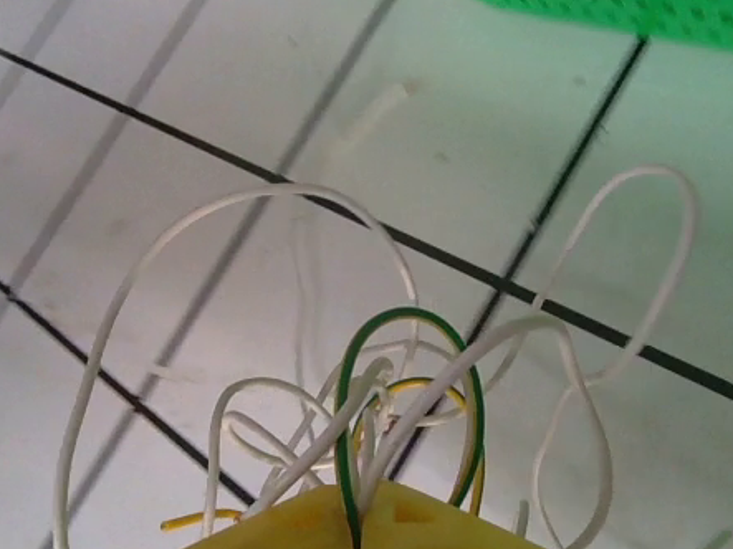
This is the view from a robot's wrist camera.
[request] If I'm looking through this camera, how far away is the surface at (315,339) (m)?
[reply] 0.222
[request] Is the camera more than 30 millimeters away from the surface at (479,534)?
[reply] yes
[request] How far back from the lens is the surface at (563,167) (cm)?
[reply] 20.8
